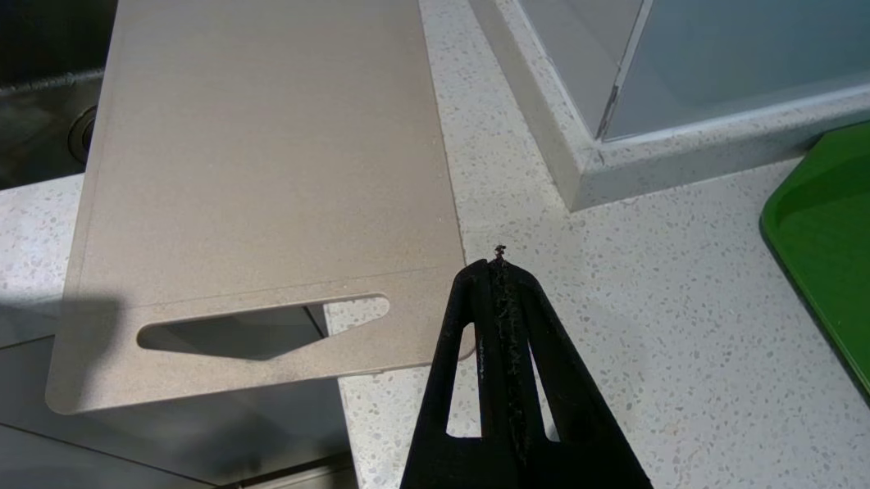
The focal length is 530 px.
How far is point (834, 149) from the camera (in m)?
0.334
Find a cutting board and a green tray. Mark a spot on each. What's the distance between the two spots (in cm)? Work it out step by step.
Cutting board: pixel (268, 193), depth ≈ 35.5 cm
Green tray: pixel (866, 207), depth ≈ 34.5 cm
Difference in the image plane ≈ 39.5 cm
Depth difference = 35.5 − 34.5 = 1.0 cm
Straight-line distance = √(difference in the image plane² + depth difference²) = √(39.5² + 1.0²) = 39.5 cm
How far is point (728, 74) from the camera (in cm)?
28.9
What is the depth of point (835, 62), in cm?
30.5
